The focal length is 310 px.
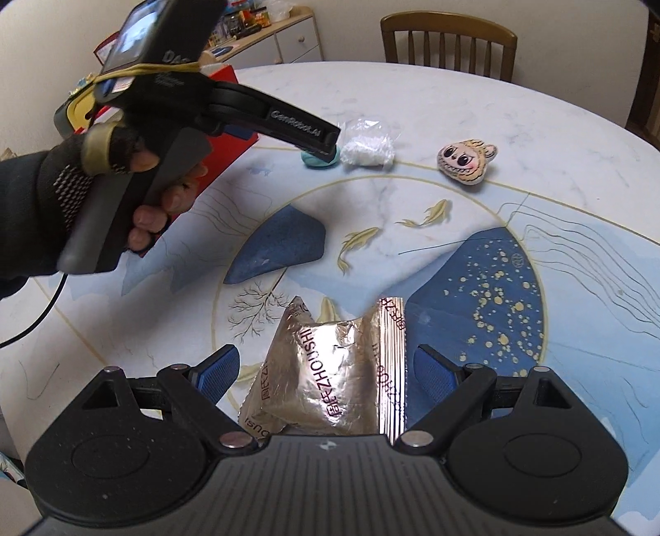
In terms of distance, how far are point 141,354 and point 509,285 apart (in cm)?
28.9

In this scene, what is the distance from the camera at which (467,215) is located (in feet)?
0.770

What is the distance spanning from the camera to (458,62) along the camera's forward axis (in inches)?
31.12

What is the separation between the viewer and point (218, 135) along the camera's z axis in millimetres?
174

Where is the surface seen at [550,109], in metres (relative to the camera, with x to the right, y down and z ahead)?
(0.332, -0.248, 0.319)

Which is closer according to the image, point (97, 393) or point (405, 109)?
point (97, 393)

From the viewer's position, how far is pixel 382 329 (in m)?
0.156

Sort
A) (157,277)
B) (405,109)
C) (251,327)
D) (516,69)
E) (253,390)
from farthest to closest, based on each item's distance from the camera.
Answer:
1. (516,69)
2. (405,109)
3. (157,277)
4. (251,327)
5. (253,390)

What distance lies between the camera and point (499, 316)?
0.184 metres

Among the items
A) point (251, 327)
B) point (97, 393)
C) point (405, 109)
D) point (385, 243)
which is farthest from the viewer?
point (405, 109)

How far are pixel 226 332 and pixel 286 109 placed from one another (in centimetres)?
15.5

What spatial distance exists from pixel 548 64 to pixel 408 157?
1007 millimetres

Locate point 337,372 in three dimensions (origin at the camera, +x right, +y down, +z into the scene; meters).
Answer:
(0.004, 0.044, 0.135)

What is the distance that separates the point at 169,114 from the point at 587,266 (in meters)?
0.315

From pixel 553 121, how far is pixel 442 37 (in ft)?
2.383

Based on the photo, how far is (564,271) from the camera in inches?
7.47

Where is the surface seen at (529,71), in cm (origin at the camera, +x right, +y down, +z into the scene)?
(72.1, -72.5, 73.9)

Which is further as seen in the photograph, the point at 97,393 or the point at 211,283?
the point at 211,283

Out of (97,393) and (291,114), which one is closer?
(97,393)

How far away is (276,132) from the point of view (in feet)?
0.548

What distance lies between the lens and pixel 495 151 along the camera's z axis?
238 mm

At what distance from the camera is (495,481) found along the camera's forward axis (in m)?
0.040

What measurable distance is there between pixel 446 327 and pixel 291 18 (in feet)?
3.937
